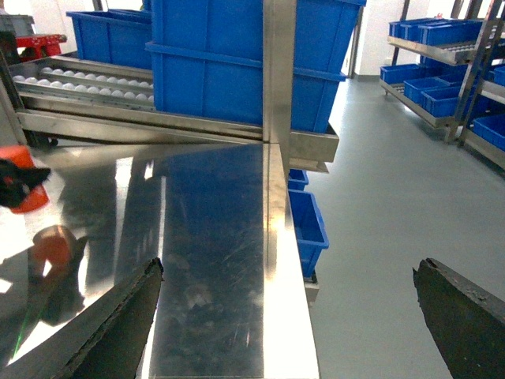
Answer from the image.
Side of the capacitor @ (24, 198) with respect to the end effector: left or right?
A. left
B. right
A.

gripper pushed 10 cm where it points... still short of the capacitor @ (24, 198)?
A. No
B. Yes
B.

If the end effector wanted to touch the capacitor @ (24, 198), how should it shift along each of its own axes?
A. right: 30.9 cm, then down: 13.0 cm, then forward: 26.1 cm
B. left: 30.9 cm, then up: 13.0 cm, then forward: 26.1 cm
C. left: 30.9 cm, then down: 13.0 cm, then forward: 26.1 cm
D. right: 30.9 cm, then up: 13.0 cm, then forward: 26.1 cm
C.

